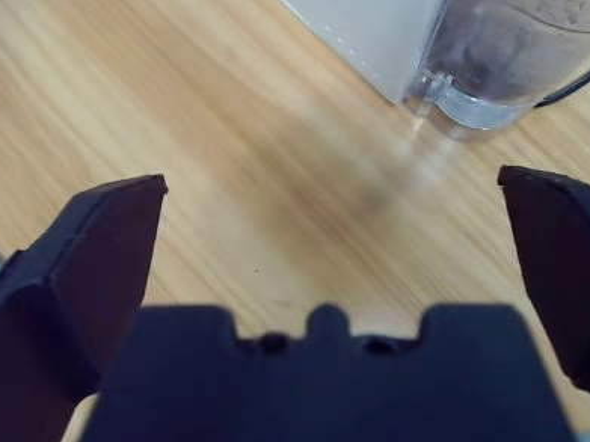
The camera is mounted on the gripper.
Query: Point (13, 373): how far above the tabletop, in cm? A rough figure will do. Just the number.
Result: 23
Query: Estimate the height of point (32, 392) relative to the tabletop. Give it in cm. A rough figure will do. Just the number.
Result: 23
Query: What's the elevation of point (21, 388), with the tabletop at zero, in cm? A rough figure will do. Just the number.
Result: 23
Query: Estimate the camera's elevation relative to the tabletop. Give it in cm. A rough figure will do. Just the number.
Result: 31
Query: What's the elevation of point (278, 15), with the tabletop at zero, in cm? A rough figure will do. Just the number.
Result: 0
